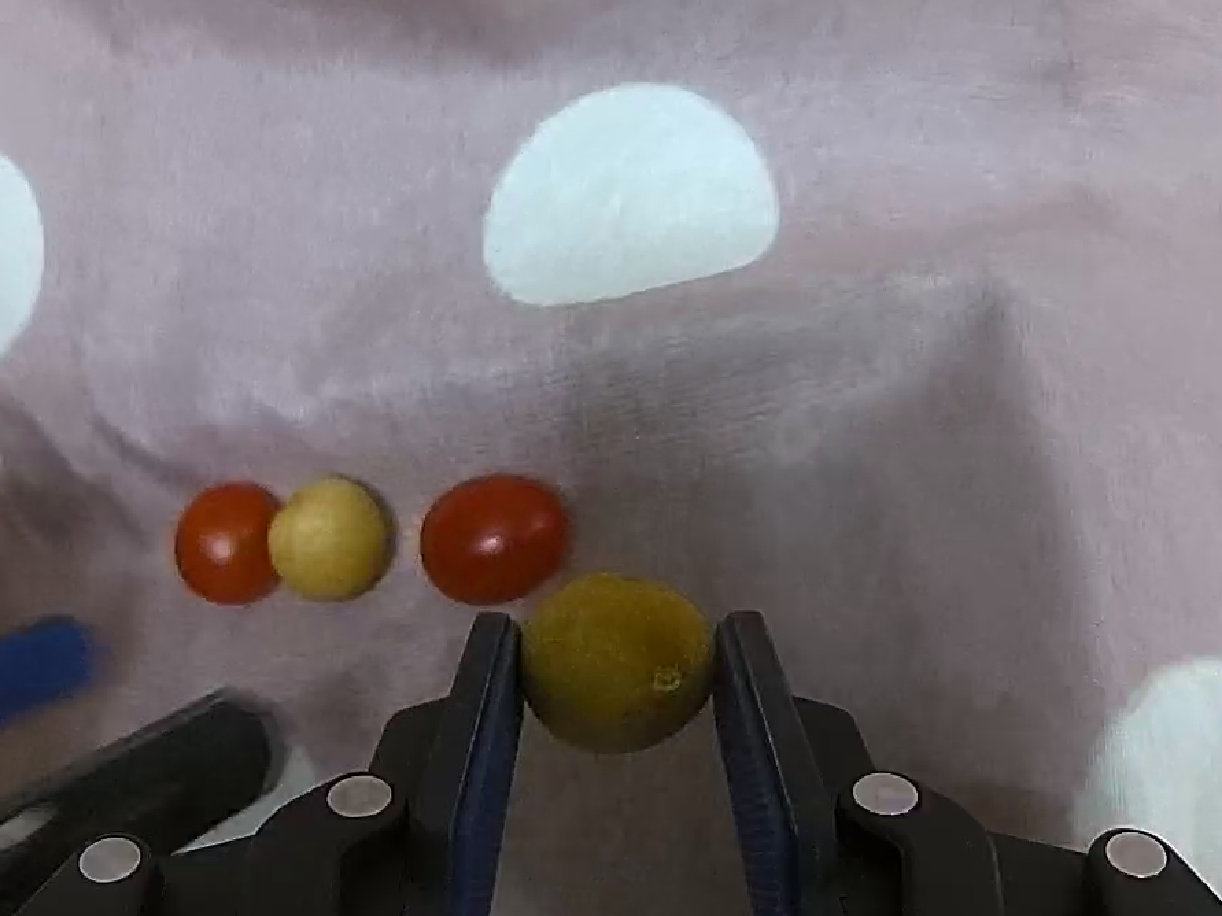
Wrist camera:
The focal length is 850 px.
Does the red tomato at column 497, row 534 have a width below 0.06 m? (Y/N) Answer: Y
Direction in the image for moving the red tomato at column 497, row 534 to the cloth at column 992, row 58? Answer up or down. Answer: Up
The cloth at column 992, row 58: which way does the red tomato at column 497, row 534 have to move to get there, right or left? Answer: Right
